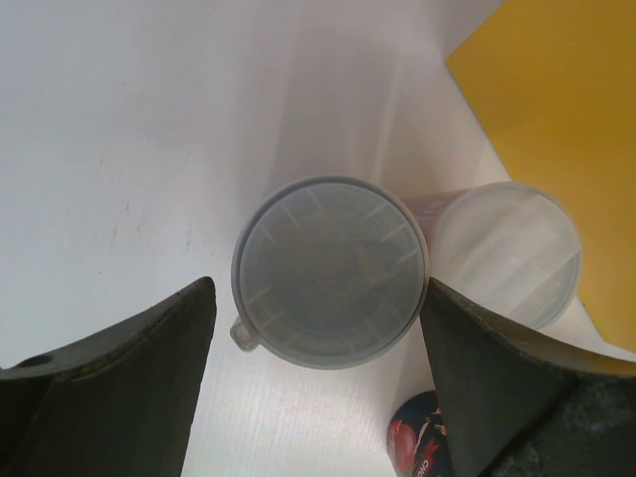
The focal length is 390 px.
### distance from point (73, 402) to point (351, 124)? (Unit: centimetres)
~23.7 cm

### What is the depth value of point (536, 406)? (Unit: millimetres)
Somewhere near 66 mm.

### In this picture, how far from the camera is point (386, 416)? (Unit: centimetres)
I'd estimate 28.3 cm.

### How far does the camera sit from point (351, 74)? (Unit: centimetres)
Around 26.6 cm.

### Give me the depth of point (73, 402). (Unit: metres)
I'd estimate 0.066 m.

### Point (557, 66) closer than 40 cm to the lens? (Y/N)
Y

